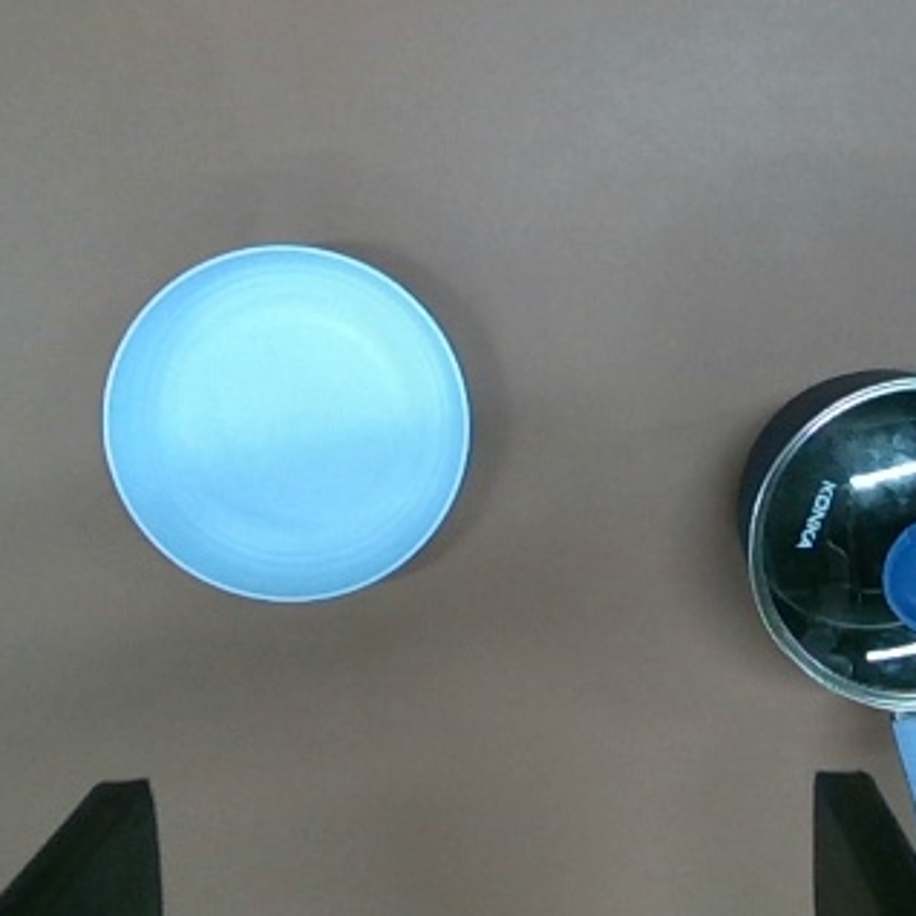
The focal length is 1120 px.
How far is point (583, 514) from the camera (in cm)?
64.1
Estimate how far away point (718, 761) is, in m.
0.66
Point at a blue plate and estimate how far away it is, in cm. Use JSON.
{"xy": [286, 401], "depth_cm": 63.1}
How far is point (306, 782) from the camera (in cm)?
66.8
